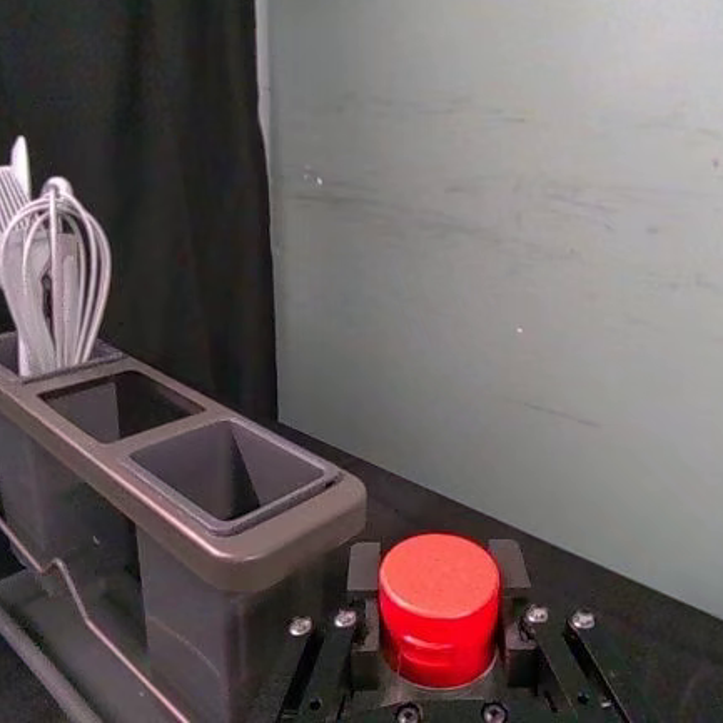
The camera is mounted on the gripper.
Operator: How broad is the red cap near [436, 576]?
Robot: That'd be about 2 cm.
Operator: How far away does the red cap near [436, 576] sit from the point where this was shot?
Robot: Approximately 13 cm.
